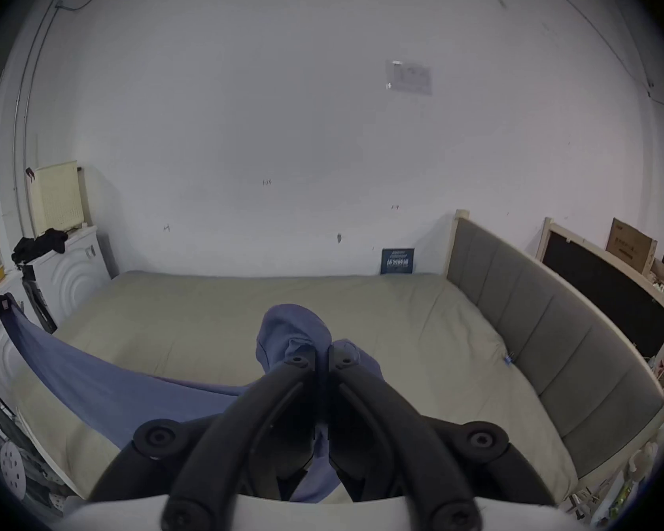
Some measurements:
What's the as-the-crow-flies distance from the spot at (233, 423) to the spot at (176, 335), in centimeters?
86.0 centimeters

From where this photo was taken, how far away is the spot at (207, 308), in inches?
33.2 inches

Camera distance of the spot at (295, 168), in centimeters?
94.4 centimeters

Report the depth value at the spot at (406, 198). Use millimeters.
1014 millimeters

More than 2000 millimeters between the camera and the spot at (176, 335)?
Nope

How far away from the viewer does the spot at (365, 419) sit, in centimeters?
6.2 centimeters

